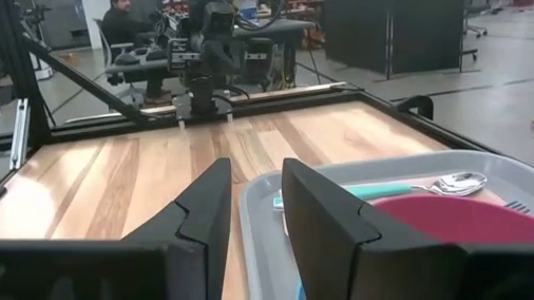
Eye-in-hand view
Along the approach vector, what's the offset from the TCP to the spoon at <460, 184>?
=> 25.7 cm
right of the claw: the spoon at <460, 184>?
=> yes
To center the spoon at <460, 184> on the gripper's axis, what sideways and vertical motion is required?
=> right by 27.2 cm, down by 17.0 cm
